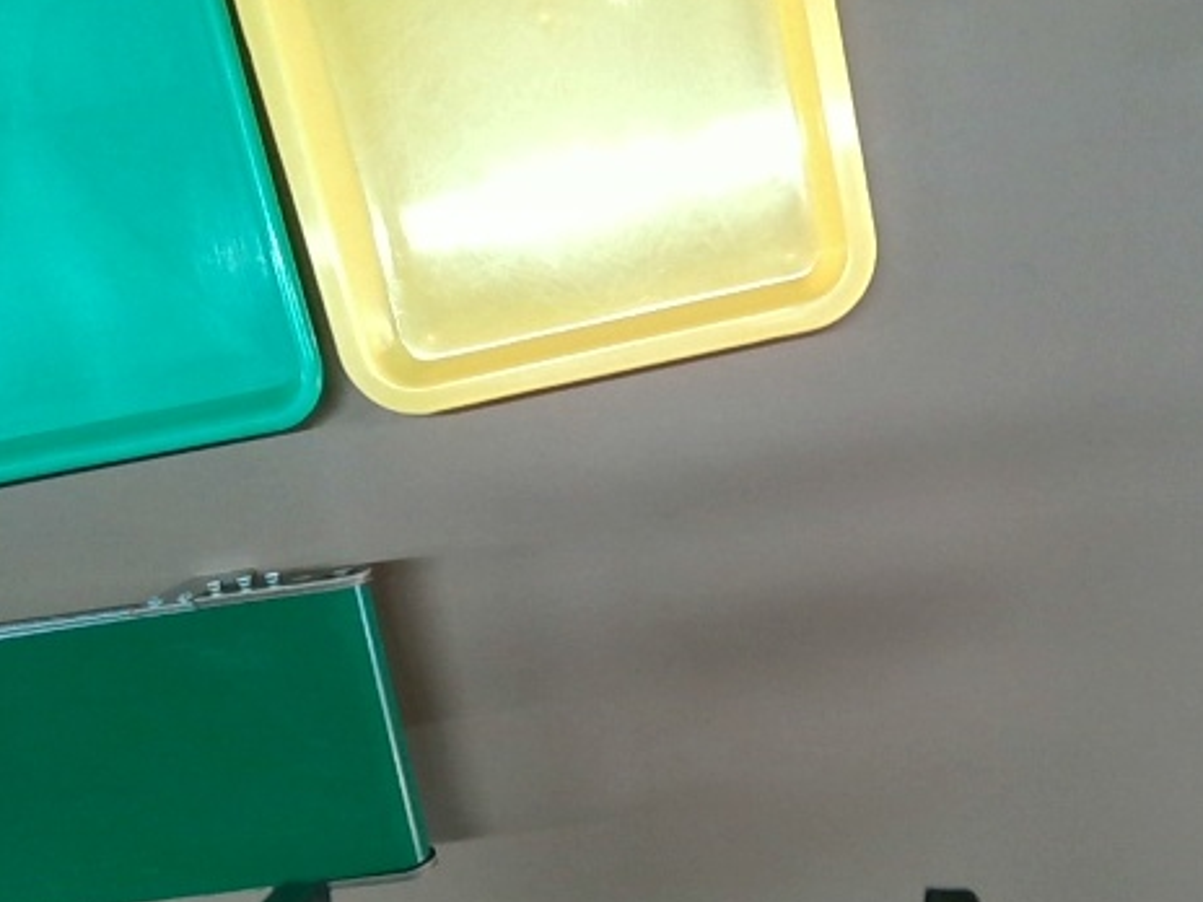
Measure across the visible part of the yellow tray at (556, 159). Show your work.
Physical size ~ 26.4 cm
Opposite edges: (287, 175), (845, 74)
Size in the image = sqrt((845 - 287)**2 + (175 - 74)**2) = 567 px
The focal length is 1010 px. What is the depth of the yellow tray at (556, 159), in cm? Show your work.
Distance = focal length * physical size / size in the image = 1010 * 26.4 / 567 = 47.0 cm
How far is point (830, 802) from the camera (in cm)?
56.9
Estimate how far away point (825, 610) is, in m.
0.542
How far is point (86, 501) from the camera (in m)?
0.533
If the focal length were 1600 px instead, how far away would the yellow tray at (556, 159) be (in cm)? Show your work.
Distance = focal length * physical size / size in the image = 1600 * 26.4 / 567 = 74.5 cm
